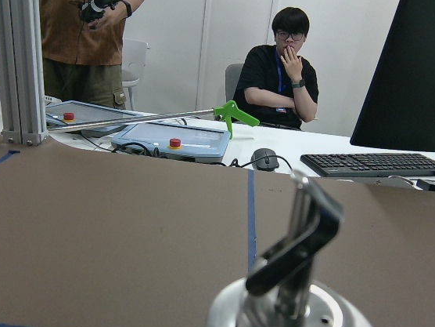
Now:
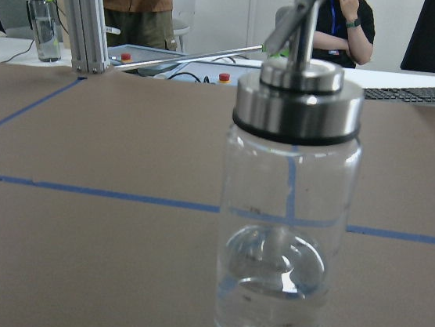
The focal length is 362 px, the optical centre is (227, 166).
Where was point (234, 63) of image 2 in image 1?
[185, 125]
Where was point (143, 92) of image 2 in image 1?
[85, 171]
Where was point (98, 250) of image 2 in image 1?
out of view
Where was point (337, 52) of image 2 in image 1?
[284, 110]
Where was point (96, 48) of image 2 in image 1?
[33, 118]
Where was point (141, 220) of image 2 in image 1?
out of view
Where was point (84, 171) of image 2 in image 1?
[1, 295]
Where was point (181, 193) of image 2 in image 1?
[124, 324]
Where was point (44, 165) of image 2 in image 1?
out of view
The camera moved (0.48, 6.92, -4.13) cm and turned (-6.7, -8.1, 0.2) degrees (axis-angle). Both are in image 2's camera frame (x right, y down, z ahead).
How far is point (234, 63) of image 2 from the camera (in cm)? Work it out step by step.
Match in image 1: (185, 125)
Lens distortion: small
Without the rotation = (185, 125) rotated by (6.7, 8.1, -0.2) degrees = (236, 82)
Disparity in y = 82 - 63 = 19 px
Pixels from centre = 82 - 166 = -84 px
Depth = (focal length × move down - pixels from centre × move ahead) / disparity = (362 × 6.92 - (-84) × (-4.13)) / 19 = (2505.04 - 346.92) / 19 = 2158.12 / 19 = 113.6 cm
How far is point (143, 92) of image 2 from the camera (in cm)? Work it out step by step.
Match in image 1: (85, 171)
Lens distortion: small
Without the rotation = (85, 171) rotated by (6.7, 8.1, -0.2) degrees = (141, 130)
Disparity in y = 130 - 92 = 38 px
Pixels from centre = 130 - 166 = -36 px
Depth = (focal length × move down - pixels from centre × move ahead) / disparity = (362 × 6.92 - (-36) × (-4.13)) / 38 = (2505.04 - 148.68) / 38 = 2356.36 / 38 = 62.0 cm
